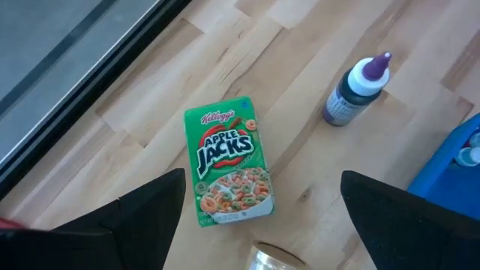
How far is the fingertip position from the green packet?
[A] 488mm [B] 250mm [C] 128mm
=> [C]
